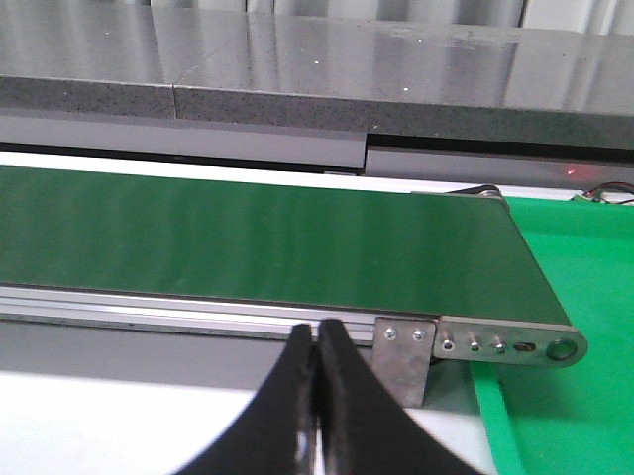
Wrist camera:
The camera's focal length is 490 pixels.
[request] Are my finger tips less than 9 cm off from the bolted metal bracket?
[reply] no
